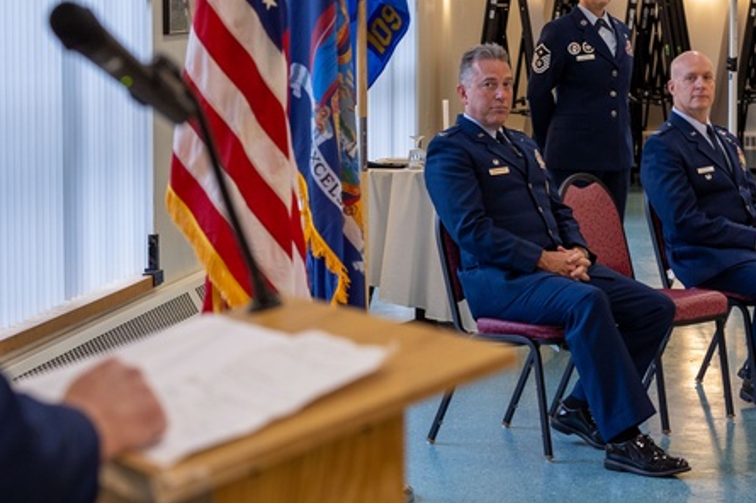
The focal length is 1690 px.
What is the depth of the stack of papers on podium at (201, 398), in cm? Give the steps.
Opposite edges: (18, 387), (385, 352)
True size parallel to the image plane ≈ 32.6 cm
Size in pixels = √((385 − 18)² + (387 − 352)²) = 369 px
Depth = focal length × true size / size in pixels = 1690 × 32.6 / 369 = 149.3 cm
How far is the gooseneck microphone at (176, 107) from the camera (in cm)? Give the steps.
Opposite edges: (62, 0), (279, 300)
True size parallel to the image plane ≈ 39.5 cm
Size in pixels = √((279 − 62)² + (300 − 0)²) = 370 px
Depth = focal length × true size / size in pixels = 1690 × 39.5 / 370 = 180.4 cm
